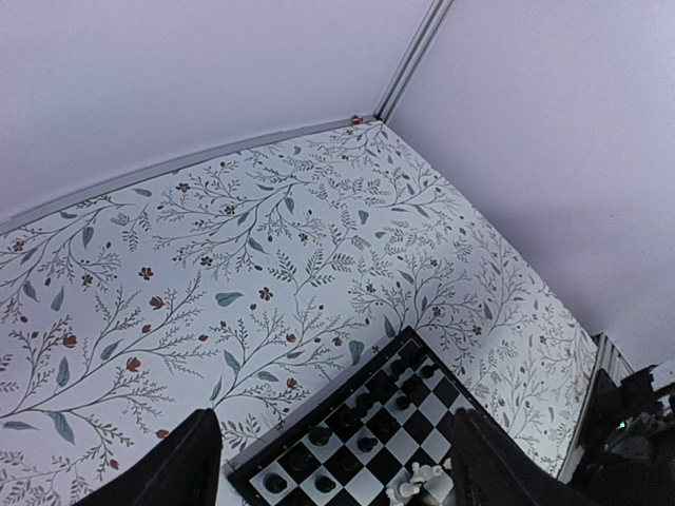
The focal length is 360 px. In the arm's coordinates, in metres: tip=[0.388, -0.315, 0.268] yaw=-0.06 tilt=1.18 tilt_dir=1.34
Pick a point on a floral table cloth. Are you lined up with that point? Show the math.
Floral table cloth: pixel (222, 284)
Going straight down, the gripper lands at: (234, 473)
Offset right in the image: about -0.037 m
Offset up in the image: about 0.206 m
Image right, in the arm's axes = (cos(yaw), sin(yaw)) = (cos(-0.06), sin(-0.06)) = (0.998, -0.060)
Image up, in the arm's axes = (-sin(yaw), cos(yaw)) = (0.060, 0.998)
Move = offset right * image right + offset up * image up = -0.037 * (0.998, -0.060) + 0.206 * (0.060, 0.998) = (-0.025, 0.208) m
Target = tip + move = (0.388, -0.315) + (-0.025, 0.208) = (0.363, -0.107) m
Length of the move = sqrt((-0.025)^2 + 0.208^2) = 0.209 m
Lined up (within 0.02 m)? 0.209 >= 0.02, so no
